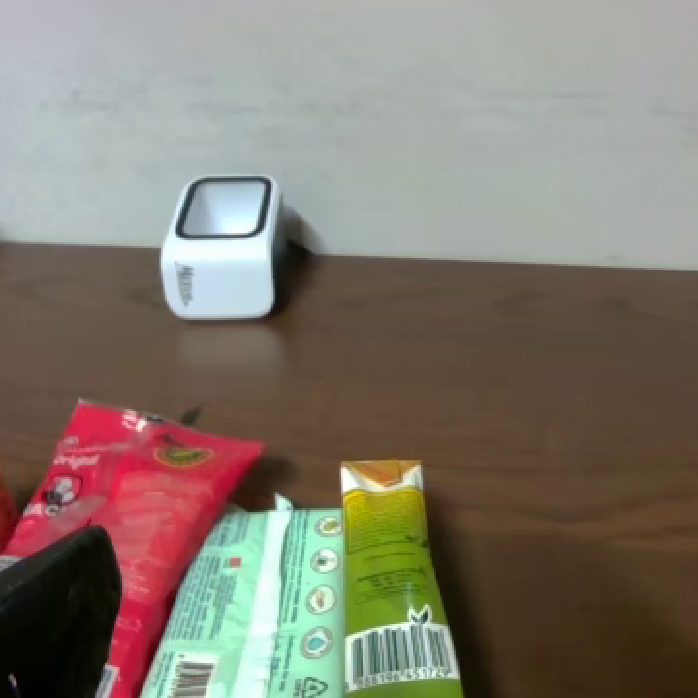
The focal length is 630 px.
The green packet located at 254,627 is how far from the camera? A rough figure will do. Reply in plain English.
The camera is separated from the green packet located at 254,627 by 25 centimeters.
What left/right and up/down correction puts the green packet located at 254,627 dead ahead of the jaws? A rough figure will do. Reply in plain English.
The lateral and vertical move bringing the gripper in line with the green packet located at 254,627 is 7 centimeters left and 13 centimeters down.
